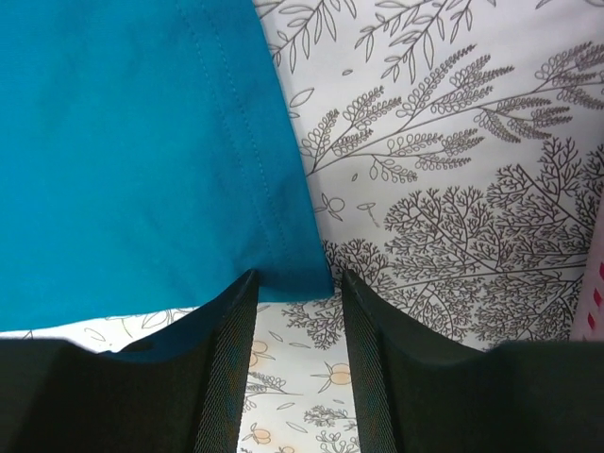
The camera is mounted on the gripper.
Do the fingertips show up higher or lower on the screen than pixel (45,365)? higher
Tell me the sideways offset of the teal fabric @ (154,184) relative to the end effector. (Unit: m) 0.054 m to the left
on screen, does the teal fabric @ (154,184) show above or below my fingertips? above
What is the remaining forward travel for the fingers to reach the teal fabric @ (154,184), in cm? 2.0 cm
